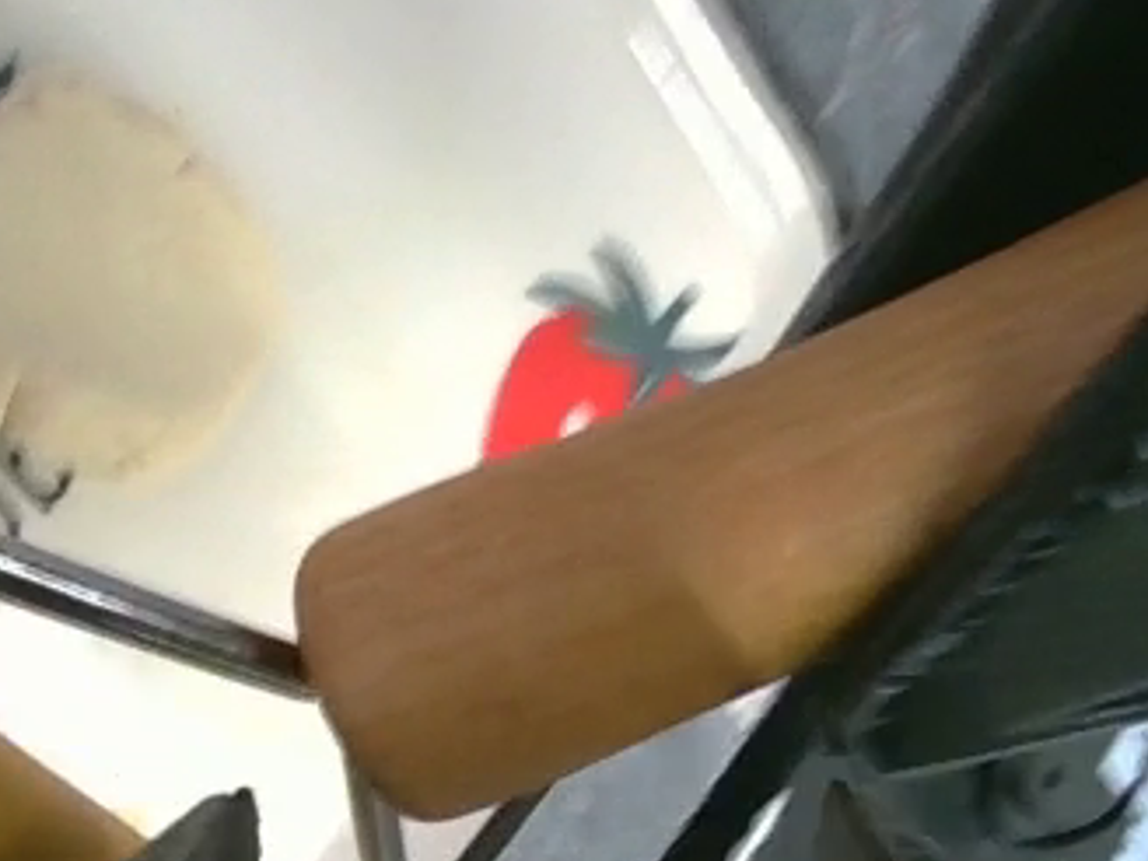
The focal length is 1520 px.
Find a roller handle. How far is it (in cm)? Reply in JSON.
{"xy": [586, 589], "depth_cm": 12.1}
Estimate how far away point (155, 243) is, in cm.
23.6
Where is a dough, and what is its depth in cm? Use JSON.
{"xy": [89, 267], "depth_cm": 23.0}
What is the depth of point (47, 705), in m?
0.243
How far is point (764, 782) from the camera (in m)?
0.344
